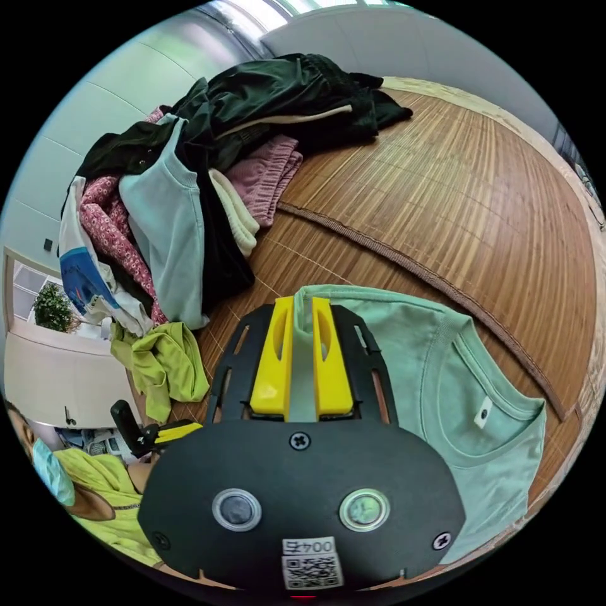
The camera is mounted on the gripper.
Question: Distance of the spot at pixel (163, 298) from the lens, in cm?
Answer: About 35.0 centimetres.

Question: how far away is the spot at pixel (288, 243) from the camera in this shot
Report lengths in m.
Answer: About 0.340 metres.

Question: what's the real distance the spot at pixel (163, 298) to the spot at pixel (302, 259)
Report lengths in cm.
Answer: About 34.2 centimetres.

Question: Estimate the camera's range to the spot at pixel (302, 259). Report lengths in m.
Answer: About 0.319 metres.

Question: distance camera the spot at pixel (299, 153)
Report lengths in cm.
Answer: About 35.2 centimetres.

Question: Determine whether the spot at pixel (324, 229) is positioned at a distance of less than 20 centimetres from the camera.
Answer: No.

